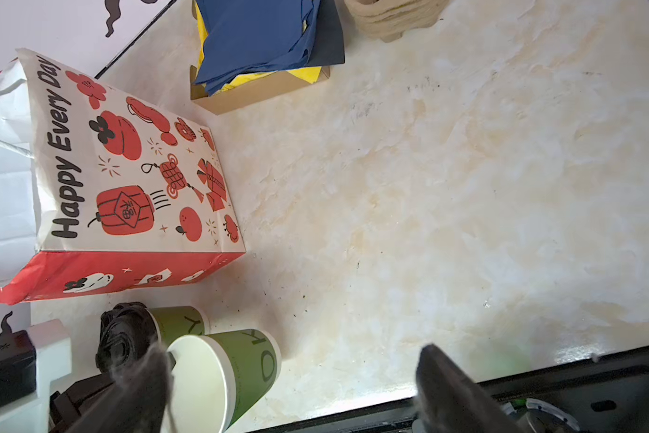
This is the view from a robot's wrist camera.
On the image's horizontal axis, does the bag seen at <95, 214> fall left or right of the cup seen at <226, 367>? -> left
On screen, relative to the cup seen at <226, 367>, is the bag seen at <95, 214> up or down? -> up
